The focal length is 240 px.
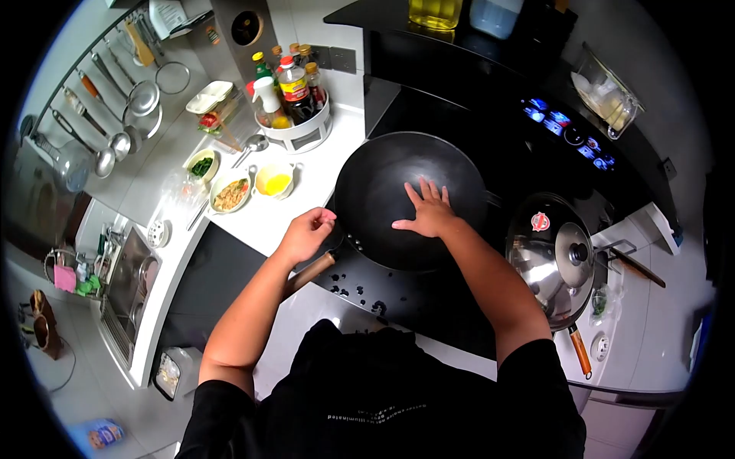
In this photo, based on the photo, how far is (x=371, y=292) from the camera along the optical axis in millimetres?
624

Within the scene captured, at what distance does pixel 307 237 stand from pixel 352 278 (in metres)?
0.284

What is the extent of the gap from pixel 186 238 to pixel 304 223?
1.982ft

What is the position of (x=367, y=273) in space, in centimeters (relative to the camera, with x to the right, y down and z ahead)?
(1.2, 12.5, 63.8)

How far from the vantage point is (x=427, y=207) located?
18.44 inches

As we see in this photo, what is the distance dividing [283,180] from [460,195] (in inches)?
21.26

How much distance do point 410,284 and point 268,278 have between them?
40.7 centimetres

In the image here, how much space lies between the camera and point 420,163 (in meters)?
0.634

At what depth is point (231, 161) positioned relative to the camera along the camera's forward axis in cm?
78.0

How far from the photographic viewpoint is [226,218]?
0.711 metres

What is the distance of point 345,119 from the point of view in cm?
81.3

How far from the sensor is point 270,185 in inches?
28.26

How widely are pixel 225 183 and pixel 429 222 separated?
0.676 metres

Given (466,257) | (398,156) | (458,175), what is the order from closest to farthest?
(466,257) < (458,175) < (398,156)

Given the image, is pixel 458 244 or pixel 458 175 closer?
pixel 458 244

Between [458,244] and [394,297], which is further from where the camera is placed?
[394,297]

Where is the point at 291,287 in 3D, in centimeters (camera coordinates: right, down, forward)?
(-14.0, 11.7, 43.3)

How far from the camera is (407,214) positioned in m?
0.636

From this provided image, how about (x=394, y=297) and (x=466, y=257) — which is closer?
(x=466, y=257)

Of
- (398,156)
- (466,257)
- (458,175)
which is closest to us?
(466,257)

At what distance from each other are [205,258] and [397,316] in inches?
49.28

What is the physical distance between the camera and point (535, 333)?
234 millimetres

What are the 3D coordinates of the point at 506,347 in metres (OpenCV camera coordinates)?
(0.205, 0.172, 0.259)
